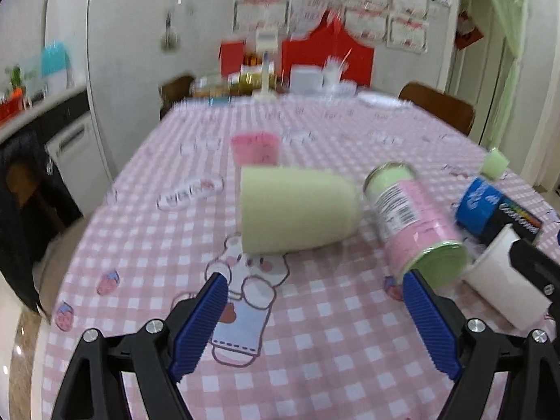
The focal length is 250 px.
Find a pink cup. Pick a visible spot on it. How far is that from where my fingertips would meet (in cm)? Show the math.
Where the fingertips would meet: at (312, 272), depth ≈ 13.1 cm
Pink cup: at (251, 148), depth ≈ 27.5 cm
Ahead = object depth - fingertip depth = 27.5 - 13.1 = 14.4 cm
Right of the fingertips ≈ -7.0 cm
Down from the fingertips ≈ -10.1 cm
Distance = sqrt(ahead^2 + right^2 + down^2) = sqrt(14.4^2 + (-7.0)^2 + (-10.1)^2) = 18.9 cm
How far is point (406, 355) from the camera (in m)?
0.159
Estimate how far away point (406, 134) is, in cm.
55.5
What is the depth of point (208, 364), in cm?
14.3
